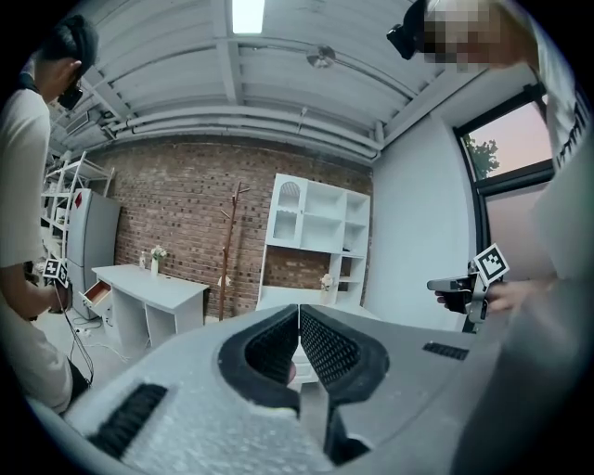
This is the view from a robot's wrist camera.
The distance between the lens and the spot at pixel (x=383, y=193) is 1.55 meters.
The image puts the spot at pixel (x=273, y=252) at a depth of 1.44 meters.
Between the spot at pixel (x=397, y=287) and the spot at pixel (x=176, y=266), the distance is 2.34 meters.
A string stretched from the spot at pixel (x=313, y=253) to the spot at pixel (x=383, y=193) would measure 1.17 meters.
